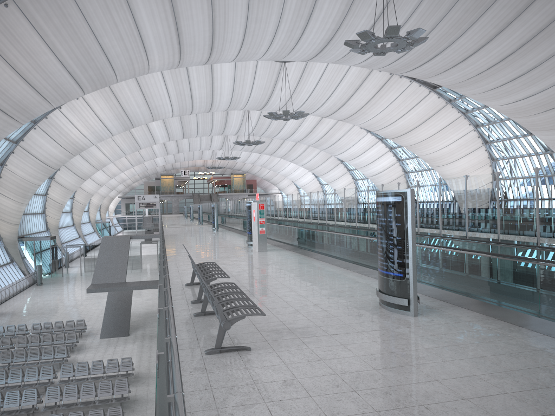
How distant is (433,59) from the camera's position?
32813 mm

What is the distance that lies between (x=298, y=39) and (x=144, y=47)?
9450 mm

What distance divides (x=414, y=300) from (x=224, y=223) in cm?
3034

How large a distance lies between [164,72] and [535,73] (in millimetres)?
28255

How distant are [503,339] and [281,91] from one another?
140ft

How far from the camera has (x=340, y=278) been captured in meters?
10.9

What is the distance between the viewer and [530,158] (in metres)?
46.2

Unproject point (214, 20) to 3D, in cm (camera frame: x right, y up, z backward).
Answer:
(-348, 1036, -2652)

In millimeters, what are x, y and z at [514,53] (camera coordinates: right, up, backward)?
(15400, 10014, -31215)

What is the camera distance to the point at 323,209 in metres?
18.9

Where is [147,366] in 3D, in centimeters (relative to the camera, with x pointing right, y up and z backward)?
(-551, -671, -2033)

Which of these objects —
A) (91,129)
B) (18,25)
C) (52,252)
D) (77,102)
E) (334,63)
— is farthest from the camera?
(52,252)

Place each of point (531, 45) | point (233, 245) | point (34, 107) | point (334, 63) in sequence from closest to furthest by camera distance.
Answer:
point (233, 245), point (34, 107), point (531, 45), point (334, 63)

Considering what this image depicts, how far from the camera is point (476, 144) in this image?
166ft

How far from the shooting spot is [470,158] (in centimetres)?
5194

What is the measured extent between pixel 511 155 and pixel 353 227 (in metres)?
40.0

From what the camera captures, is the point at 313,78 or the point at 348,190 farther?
the point at 313,78

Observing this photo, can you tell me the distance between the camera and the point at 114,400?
15781 millimetres

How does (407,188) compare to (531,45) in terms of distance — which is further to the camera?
(531,45)

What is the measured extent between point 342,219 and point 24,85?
62.4ft

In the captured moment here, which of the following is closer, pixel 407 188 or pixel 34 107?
pixel 407 188

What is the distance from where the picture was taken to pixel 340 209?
55.9 feet

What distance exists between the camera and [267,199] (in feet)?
94.0
